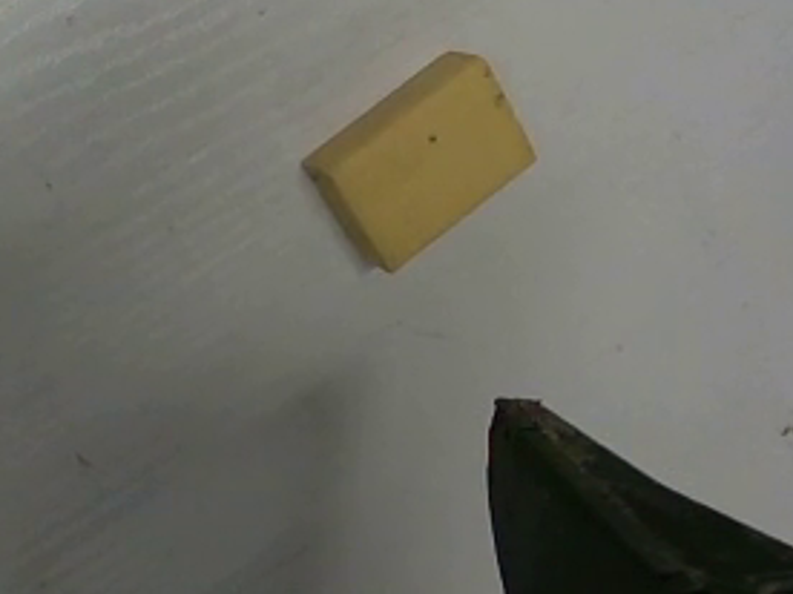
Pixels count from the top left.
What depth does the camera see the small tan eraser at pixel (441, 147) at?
18.3 centimetres.
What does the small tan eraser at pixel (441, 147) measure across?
2.3 centimetres.
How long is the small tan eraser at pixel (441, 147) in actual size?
3.4 centimetres.
